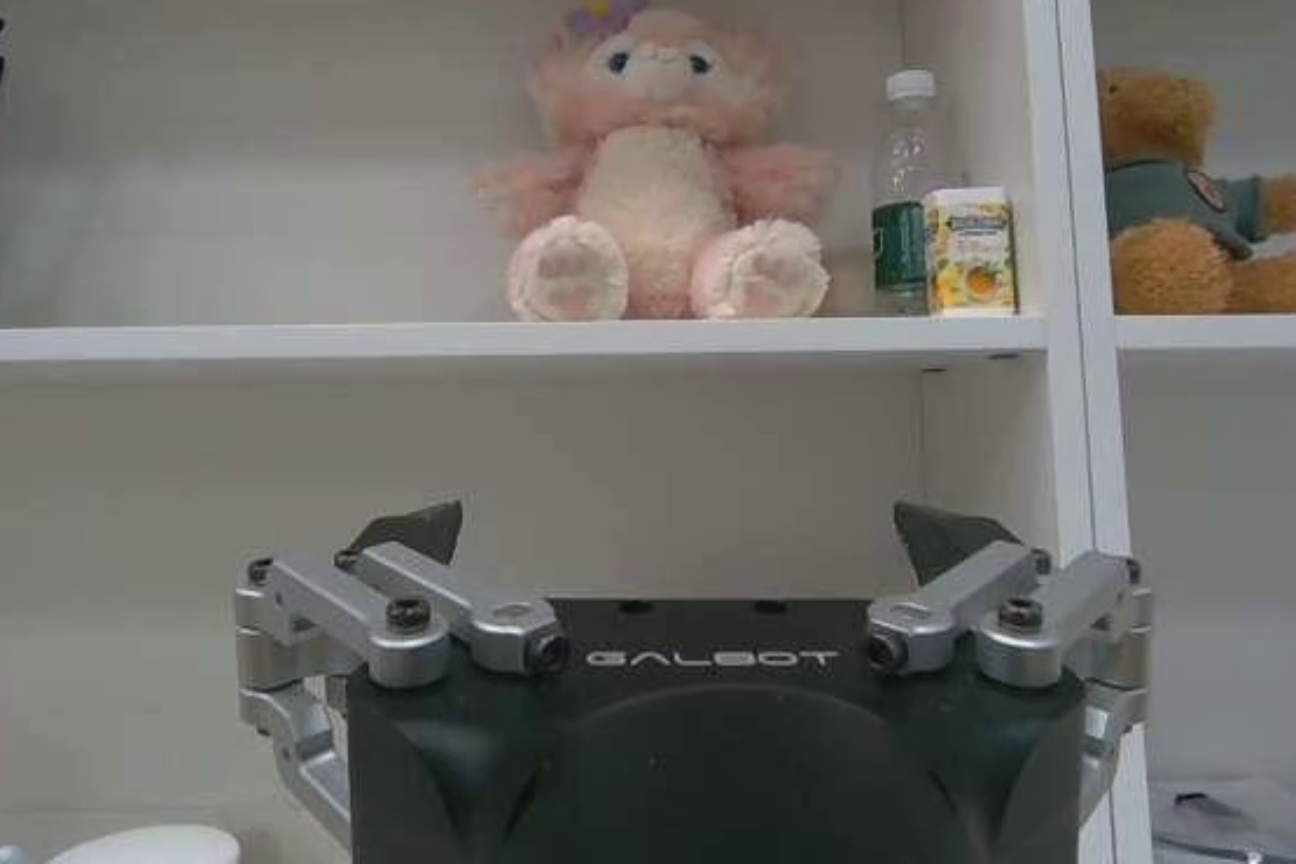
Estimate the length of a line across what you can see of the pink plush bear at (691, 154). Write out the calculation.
True size ≈ 19.9 cm
Edges: (533, 157), (822, 153)
Size in the image = √((822 − 533)² + (157 − 153)²) = 289 px
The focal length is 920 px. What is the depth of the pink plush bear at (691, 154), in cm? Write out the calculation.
Distance = focal length × true size / size in the image = 920 × 19.9 / 289 = 63.3 cm
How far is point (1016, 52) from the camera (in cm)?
52.8
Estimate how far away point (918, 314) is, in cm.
58.7
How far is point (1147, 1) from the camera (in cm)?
76.2
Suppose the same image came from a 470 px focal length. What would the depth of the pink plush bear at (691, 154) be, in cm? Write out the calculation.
Distance = focal length × true size / size in the image = 470 × 19.9 / 289 = 32.4 cm
